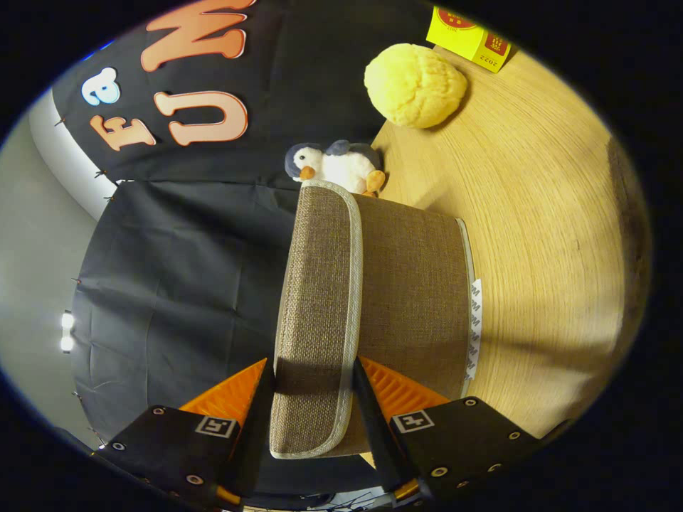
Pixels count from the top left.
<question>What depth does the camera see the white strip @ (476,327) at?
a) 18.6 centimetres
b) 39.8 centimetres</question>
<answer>a</answer>
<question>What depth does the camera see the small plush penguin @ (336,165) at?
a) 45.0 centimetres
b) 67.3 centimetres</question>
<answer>a</answer>
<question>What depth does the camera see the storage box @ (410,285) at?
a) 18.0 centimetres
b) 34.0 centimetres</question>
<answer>a</answer>
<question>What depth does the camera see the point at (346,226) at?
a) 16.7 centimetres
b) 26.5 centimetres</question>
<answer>a</answer>
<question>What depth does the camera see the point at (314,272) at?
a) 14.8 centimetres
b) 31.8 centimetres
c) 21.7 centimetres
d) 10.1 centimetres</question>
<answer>a</answer>
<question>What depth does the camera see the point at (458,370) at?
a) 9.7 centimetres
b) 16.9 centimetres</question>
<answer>b</answer>
